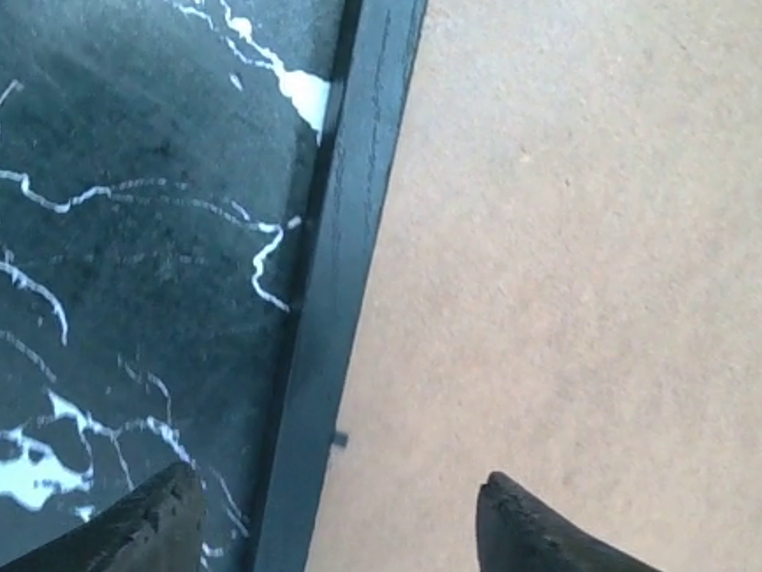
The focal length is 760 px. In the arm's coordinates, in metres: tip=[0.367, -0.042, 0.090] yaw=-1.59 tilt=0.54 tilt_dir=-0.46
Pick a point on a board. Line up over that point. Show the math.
Board: at (708, 278)
Where the gripper would land: (278, 361)
Offset right in the image ~ 0.131 m
Offset up in the image ~ 0.018 m
Image right, in the arm's axes = (cos(yaw), sin(yaw)) = (cos(-1.59), sin(-1.59)) = (-0.019, -1.000)
Image up, in the arm's axes = (-sin(yaw), cos(yaw)) = (1.000, -0.019)
Move = offset right * image right + offset up * image up = 0.131 * (-0.019, -1.000) + 0.018 * (1.000, -0.019) = (0.016, -0.131) m
Target = tip + move = (0.367, -0.042) + (0.016, -0.131) = (0.383, -0.173) m
Distance to move = sqrt(0.016**2 + (-0.131)**2) = 0.132 m
Lined up before moving (within 0.02 m)? 0.132 >= 0.02, so no
